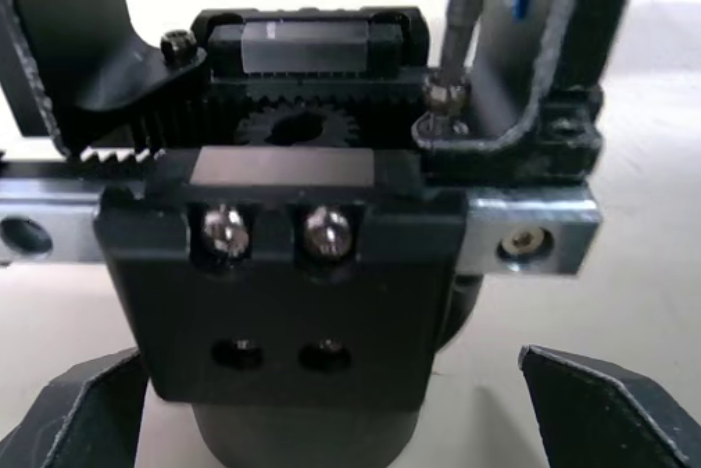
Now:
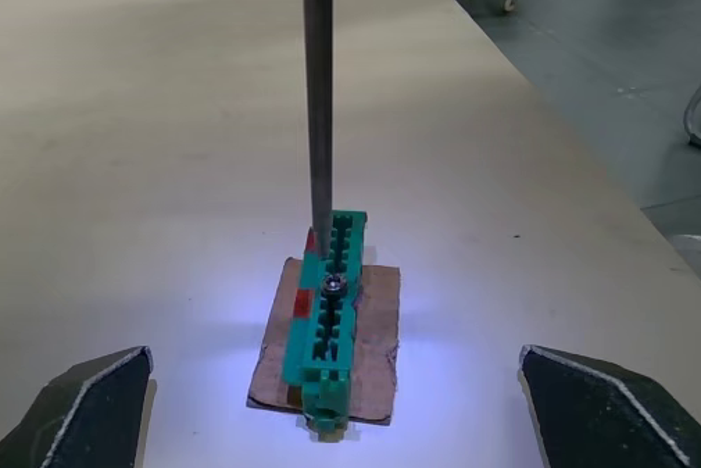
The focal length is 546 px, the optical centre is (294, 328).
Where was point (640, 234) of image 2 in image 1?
out of view
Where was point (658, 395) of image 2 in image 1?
on the gripper
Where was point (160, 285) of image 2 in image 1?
[636, 328]
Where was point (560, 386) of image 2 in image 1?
on the gripper
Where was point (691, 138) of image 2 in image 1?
out of view
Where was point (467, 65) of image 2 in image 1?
out of view
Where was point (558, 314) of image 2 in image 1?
out of view
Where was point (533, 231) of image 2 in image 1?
out of view
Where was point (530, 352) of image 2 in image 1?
on the gripper
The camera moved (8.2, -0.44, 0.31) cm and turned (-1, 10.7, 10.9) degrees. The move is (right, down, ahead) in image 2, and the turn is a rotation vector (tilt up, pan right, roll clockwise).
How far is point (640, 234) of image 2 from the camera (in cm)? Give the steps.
Same point in image 1: out of view, so can't triangulate
Depth ≈ 12.8 cm
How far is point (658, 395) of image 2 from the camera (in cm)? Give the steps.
Same point in image 1: it moves with the camera, so can't triangulate
Depth ≈ 7.0 cm
